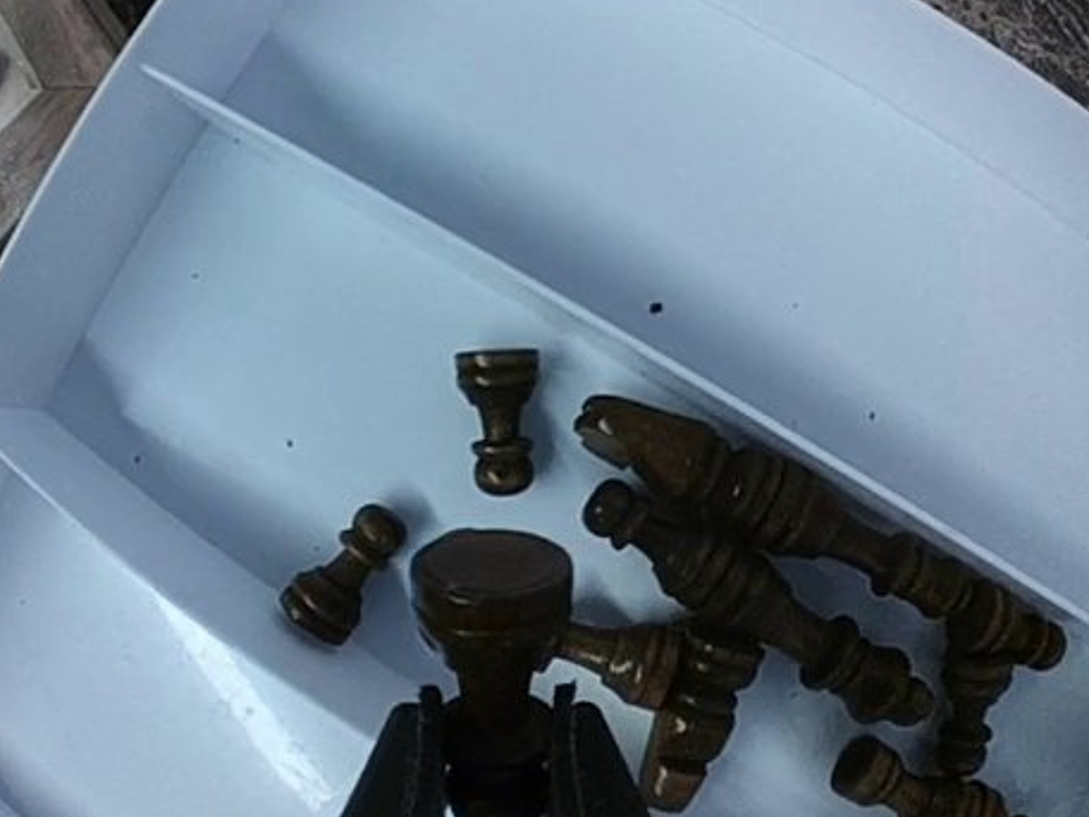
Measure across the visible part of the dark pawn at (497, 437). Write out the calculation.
Physical size ≈ 2.7 cm
Opposite edges: (497, 352), (497, 495)
Size in the image = 495 - 352 = 143 px
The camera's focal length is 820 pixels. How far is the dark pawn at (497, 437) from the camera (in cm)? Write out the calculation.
Depth = focal length * physical size / size in the image = 820 * 2.7 / 143 = 15.5 cm
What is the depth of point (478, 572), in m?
0.080
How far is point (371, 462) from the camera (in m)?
0.162
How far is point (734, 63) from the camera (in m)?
0.164
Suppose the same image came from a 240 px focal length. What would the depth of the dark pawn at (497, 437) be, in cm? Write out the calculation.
Depth = focal length * physical size / size in the image = 240 * 2.7 / 143 = 4.5 cm
